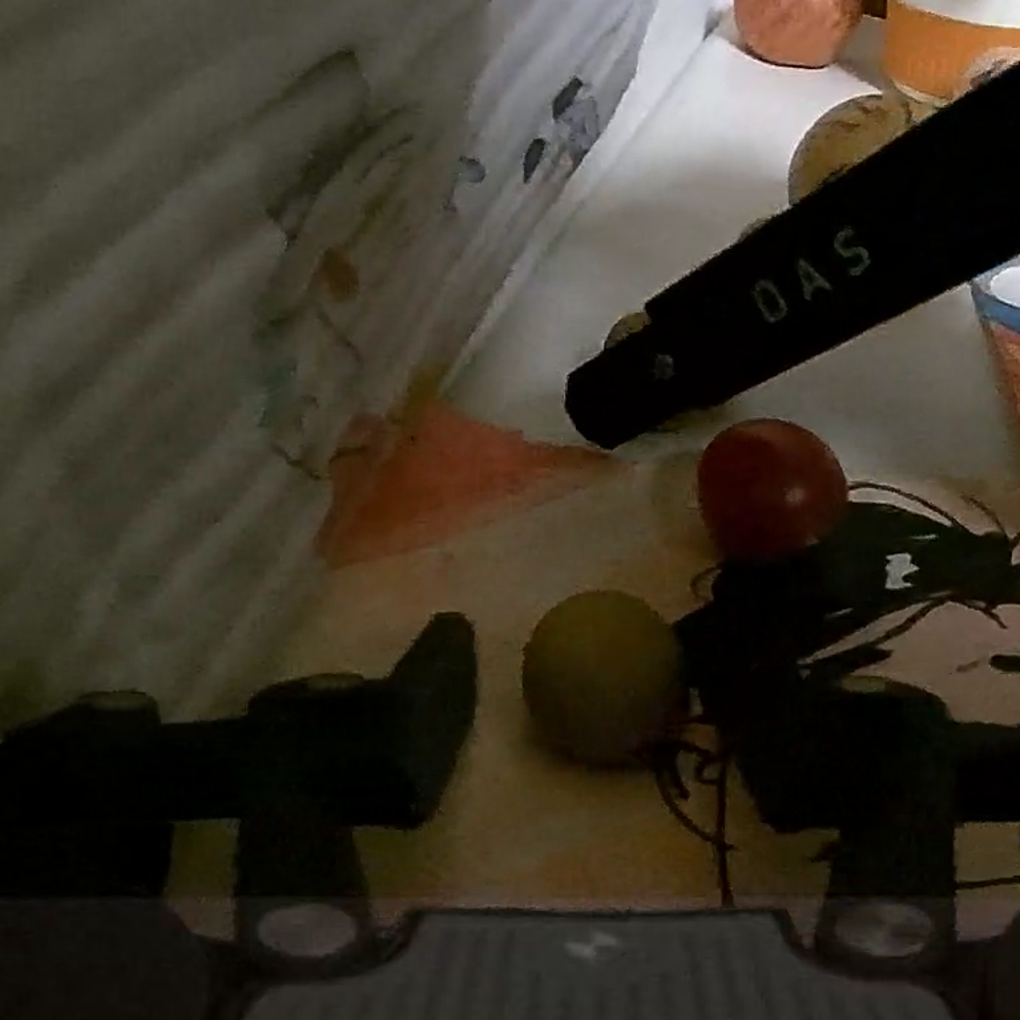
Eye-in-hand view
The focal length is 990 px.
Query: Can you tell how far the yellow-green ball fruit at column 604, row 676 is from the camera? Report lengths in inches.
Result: About 5.7 inches
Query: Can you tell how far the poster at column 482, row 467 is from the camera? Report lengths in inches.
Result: About 8.0 inches
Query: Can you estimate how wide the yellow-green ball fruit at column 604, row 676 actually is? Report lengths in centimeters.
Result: About 2.5 centimeters
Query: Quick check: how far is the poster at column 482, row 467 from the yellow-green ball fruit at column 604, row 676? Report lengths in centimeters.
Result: About 6.9 centimeters
